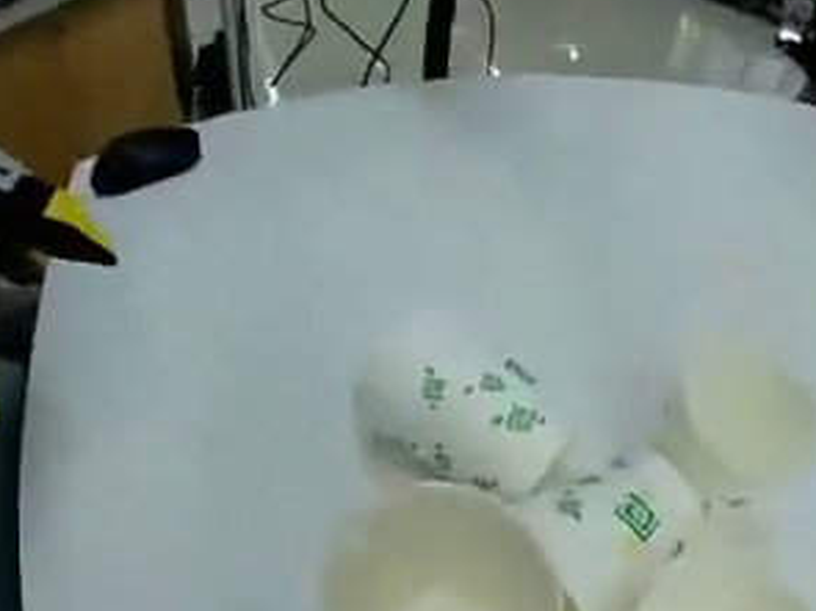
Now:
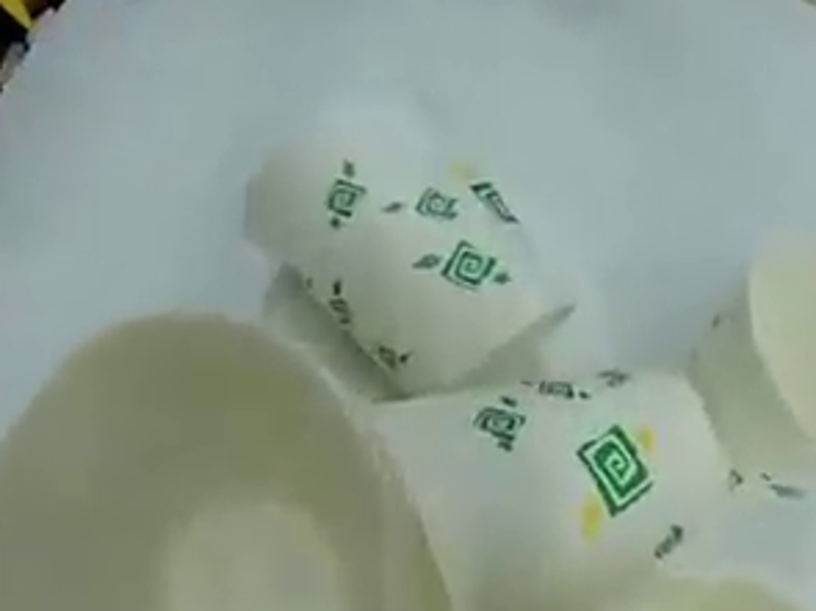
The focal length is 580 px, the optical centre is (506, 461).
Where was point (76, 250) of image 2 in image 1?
[185, 442]
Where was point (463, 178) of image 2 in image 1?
[499, 359]
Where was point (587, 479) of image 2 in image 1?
[625, 526]
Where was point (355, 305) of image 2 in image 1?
[454, 455]
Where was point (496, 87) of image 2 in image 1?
[467, 257]
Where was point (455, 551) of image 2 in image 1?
[570, 579]
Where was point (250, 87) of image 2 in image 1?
[279, 288]
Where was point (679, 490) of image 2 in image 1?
[676, 519]
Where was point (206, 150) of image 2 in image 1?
[266, 348]
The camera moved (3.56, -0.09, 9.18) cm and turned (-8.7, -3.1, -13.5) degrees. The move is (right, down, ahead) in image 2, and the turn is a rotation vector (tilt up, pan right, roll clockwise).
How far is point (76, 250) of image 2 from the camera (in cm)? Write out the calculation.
In image 1: (185, 442)
Lens distortion: too large to triangulate
Estimated depth ≈ 17.6 cm
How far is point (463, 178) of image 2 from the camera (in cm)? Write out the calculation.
In image 1: (499, 359)
Lens distortion: too large to triangulate
Estimated depth ≈ 14.2 cm
